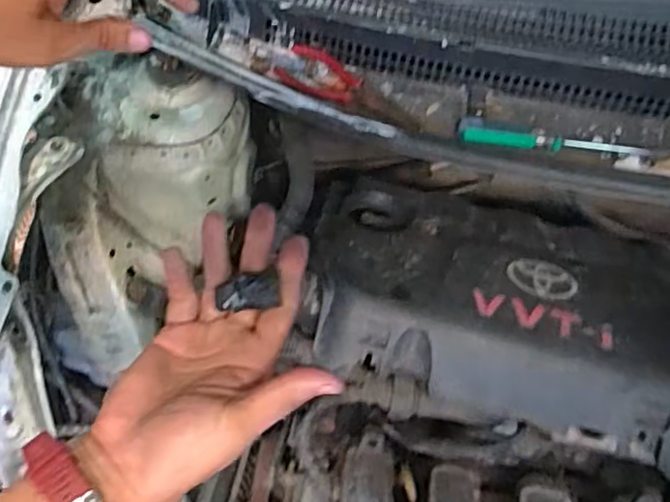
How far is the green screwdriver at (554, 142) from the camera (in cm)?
55.0
